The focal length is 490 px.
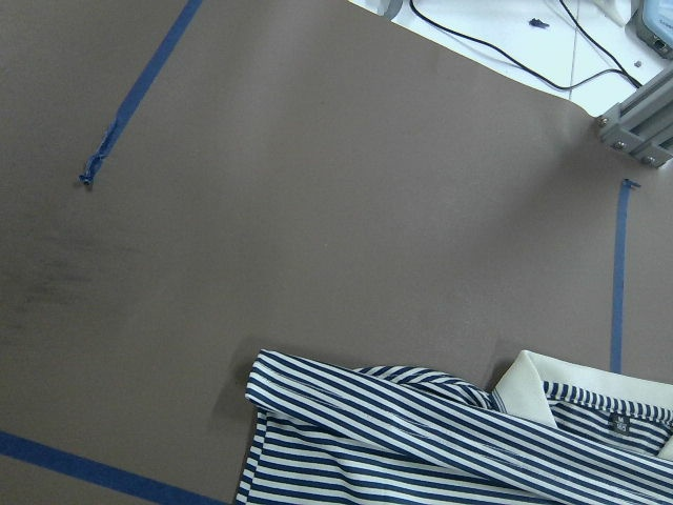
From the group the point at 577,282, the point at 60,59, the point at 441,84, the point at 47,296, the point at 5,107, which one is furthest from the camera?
the point at 441,84

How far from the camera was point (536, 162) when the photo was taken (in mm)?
423

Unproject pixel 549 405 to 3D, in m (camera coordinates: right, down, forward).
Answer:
(0.148, 0.105, 0.340)

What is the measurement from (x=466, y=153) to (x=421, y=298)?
13.8 cm

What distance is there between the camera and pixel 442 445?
0.297 m

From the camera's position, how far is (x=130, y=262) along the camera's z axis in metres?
0.299

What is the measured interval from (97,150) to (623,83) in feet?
2.203

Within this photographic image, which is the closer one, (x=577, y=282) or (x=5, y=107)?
(x=5, y=107)

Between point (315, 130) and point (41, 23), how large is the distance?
0.675 feet

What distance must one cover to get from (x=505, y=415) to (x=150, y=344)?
8.80 inches

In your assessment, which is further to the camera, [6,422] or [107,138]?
[107,138]

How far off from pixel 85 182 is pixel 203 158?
0.248ft

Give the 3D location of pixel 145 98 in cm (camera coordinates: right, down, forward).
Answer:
(-13.4, -11.0, 34.2)

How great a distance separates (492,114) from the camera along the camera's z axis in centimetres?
43.0

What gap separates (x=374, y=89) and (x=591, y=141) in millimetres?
211

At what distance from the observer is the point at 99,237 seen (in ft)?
0.982

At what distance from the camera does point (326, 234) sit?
0.343 metres

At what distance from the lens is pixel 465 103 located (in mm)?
425

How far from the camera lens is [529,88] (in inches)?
17.87

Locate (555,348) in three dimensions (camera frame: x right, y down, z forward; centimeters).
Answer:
(16.2, 6.9, 36.2)

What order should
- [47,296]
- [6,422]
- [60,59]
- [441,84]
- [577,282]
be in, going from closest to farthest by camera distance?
1. [6,422]
2. [47,296]
3. [60,59]
4. [577,282]
5. [441,84]

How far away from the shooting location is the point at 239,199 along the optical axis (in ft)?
1.096
